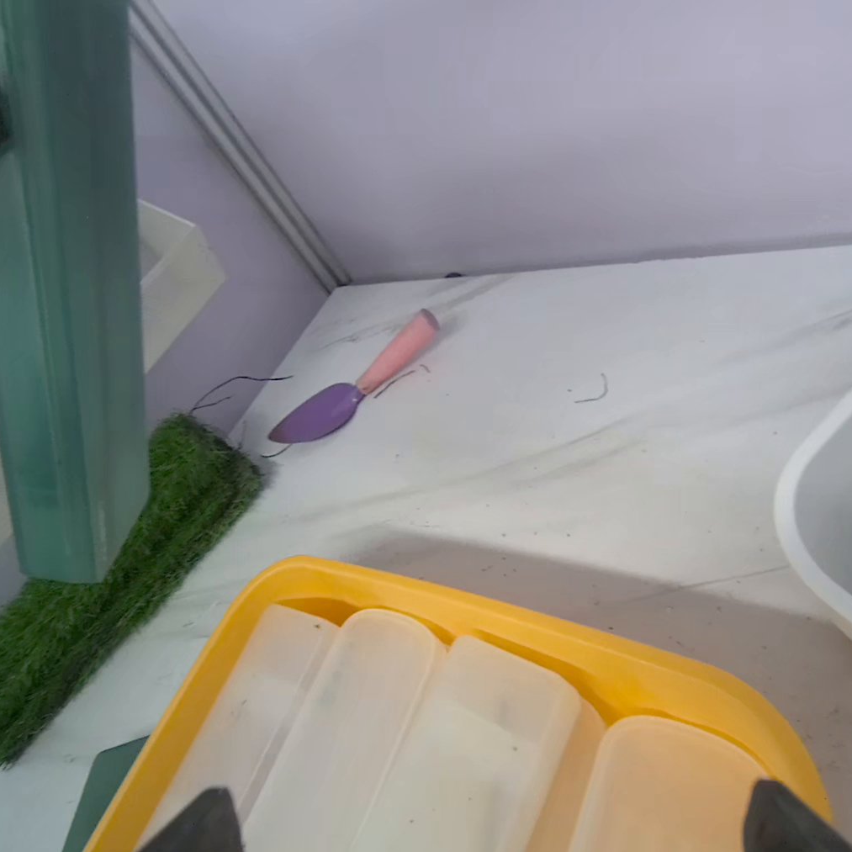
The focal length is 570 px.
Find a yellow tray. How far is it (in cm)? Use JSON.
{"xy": [630, 678], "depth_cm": 24.4}
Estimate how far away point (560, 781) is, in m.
0.252
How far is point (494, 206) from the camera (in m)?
0.567
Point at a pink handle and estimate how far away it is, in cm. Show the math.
Position in the image: (417, 334)
Opposite edges: (359, 391), (434, 317)
Size in the image = √((434 - 359)² + (391 - 317)²) = 105 px
Physical size ≈ 10.5 cm
Distance = focal length · physical size / size in the image = 570 · 10.5 / 105 = 57.0 cm
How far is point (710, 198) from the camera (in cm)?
44.9
